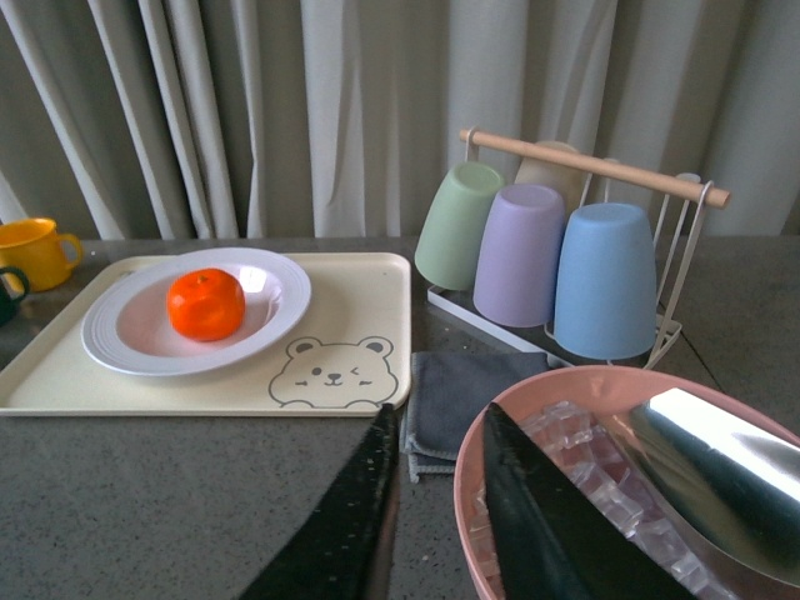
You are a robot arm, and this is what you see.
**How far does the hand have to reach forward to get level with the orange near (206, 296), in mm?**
336 millimetres

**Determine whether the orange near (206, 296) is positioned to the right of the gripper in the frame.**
no

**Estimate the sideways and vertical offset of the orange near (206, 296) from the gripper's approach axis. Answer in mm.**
left by 193 millimetres; down by 159 millimetres

